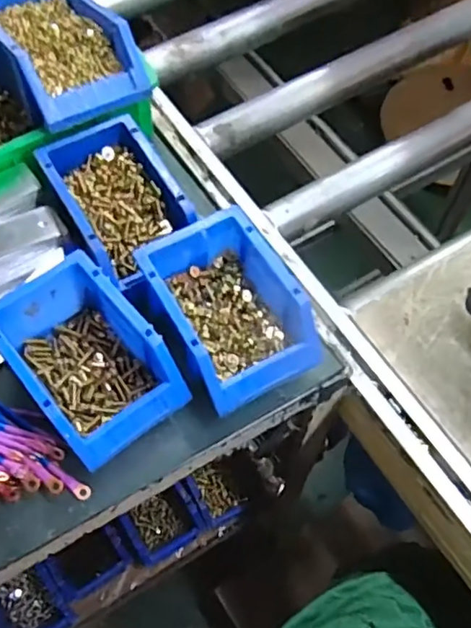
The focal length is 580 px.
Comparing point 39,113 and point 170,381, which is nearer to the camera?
point 170,381

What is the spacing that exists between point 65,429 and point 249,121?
472 millimetres

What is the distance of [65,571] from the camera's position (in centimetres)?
72.7

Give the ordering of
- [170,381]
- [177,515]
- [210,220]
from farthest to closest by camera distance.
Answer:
[177,515]
[210,220]
[170,381]

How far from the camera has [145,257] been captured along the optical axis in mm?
496

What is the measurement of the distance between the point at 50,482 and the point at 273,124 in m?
0.518

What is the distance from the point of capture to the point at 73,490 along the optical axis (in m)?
0.459

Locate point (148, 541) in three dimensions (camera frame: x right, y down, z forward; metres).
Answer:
(-0.127, 0.333, 0.797)

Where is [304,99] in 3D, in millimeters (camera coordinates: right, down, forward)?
(85, -263, 771)

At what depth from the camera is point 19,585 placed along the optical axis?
0.761 meters

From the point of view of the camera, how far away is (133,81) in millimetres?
600

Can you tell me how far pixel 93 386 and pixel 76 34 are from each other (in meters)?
0.370

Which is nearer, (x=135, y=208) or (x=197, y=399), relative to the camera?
(x=197, y=399)

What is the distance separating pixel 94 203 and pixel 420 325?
33.7 centimetres

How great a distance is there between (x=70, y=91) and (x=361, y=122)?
128.7 centimetres

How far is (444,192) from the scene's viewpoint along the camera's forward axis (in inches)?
48.91

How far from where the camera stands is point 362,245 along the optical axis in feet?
3.052

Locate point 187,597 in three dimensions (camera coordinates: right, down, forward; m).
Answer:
(-0.093, 0.553, 1.054)

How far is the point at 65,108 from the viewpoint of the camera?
58.8 centimetres

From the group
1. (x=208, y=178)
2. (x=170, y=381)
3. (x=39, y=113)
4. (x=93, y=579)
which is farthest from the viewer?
(x=93, y=579)

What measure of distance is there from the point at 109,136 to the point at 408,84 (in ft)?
4.301

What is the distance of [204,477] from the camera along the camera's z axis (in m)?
0.829

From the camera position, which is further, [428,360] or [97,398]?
[428,360]
